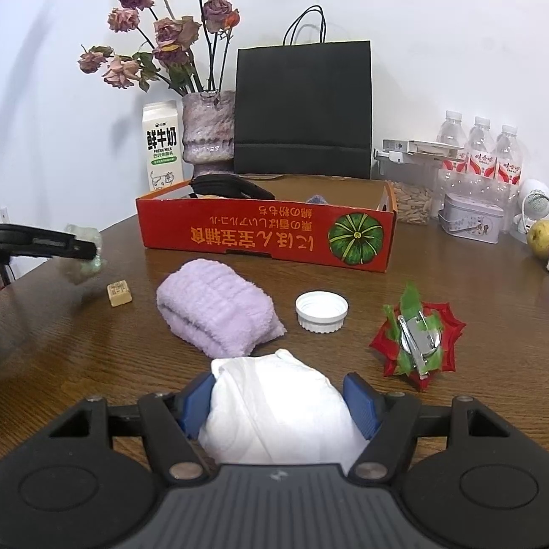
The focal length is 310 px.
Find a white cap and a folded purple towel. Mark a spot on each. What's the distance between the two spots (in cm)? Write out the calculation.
White cap: pixel (322, 311), depth ≈ 23.5 cm
Folded purple towel: pixel (216, 313), depth ≈ 19.7 cm
Difference across the image ≈ 7.2 cm
Depth difference = 23.5 - 19.7 = 3.8 cm
Total distance = √(difference across the image² + depth difference²) = √(7.2² + 3.8²) = 8.1 cm
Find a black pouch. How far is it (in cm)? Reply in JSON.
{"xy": [229, 186], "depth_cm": 37.1}
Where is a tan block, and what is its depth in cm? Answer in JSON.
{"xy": [119, 294], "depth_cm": 27.2}
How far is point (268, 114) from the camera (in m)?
0.486
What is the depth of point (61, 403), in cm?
16.7
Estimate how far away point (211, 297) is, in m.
0.209
